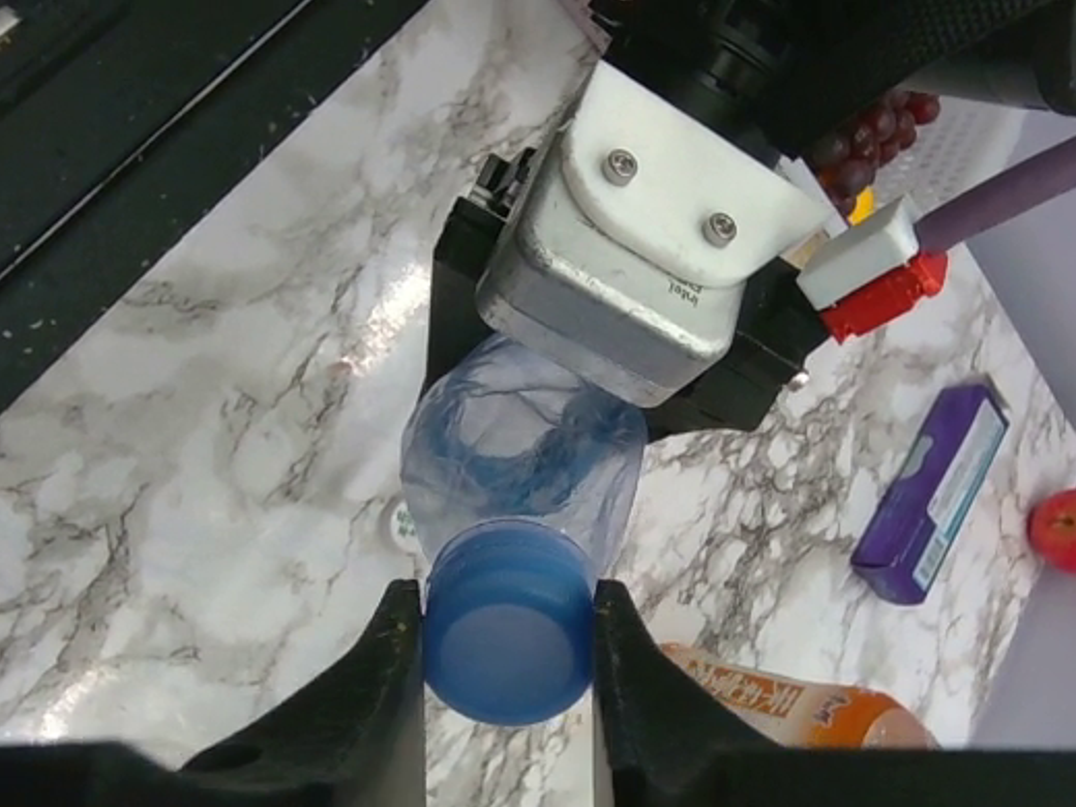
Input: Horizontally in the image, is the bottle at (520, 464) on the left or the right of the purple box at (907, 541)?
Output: left
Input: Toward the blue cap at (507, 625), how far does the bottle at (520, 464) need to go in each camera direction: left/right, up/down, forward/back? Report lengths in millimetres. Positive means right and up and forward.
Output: 0, -29, -50
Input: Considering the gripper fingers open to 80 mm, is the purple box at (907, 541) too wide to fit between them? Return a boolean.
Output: False
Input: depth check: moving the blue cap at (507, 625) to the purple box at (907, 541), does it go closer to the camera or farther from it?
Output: farther
